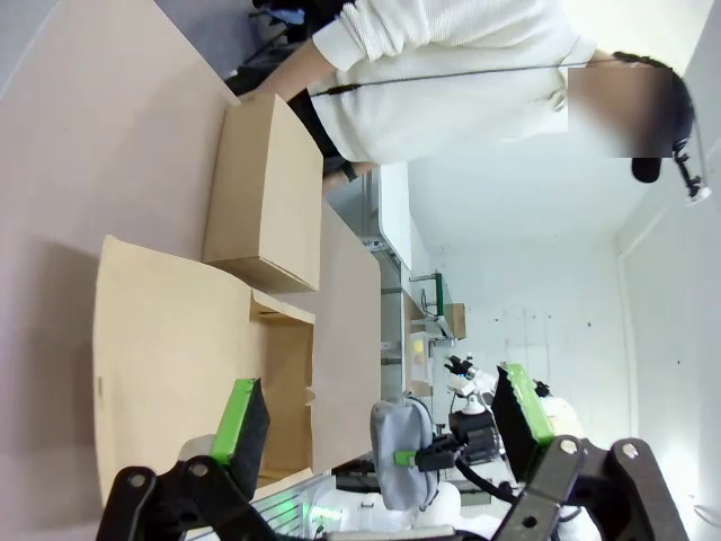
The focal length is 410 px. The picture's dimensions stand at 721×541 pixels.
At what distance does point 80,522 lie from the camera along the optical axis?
25.9 cm

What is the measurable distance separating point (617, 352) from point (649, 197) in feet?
4.91

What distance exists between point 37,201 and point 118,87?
0.16 metres

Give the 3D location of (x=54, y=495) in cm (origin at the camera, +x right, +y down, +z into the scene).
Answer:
(-26.3, 18.8, 24.3)

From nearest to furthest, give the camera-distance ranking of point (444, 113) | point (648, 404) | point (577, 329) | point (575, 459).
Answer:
point (575, 459)
point (444, 113)
point (648, 404)
point (577, 329)

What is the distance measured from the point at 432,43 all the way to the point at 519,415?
0.77 metres

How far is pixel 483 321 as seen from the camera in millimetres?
3738

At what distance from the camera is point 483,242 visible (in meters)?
4.01

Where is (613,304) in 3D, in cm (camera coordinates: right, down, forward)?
(249.0, 27.9, 348.9)

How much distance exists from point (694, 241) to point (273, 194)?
133.51 inches

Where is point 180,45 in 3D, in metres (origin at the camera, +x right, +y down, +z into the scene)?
(-0.239, -0.307, 0.446)

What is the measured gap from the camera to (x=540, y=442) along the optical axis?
0.315 ft

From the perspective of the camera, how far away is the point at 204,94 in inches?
19.62

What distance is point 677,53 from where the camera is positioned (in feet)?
6.20

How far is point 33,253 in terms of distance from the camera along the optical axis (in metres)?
0.26

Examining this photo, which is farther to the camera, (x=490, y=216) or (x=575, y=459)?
(x=490, y=216)

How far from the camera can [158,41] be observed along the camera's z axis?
15.96 inches

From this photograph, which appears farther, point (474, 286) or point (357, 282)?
point (474, 286)

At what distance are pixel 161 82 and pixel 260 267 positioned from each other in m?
0.27

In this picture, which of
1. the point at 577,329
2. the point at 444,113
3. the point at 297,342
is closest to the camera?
the point at 297,342

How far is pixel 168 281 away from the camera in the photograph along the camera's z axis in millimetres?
320

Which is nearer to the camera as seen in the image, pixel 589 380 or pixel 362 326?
pixel 362 326

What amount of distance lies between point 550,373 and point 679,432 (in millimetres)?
1365
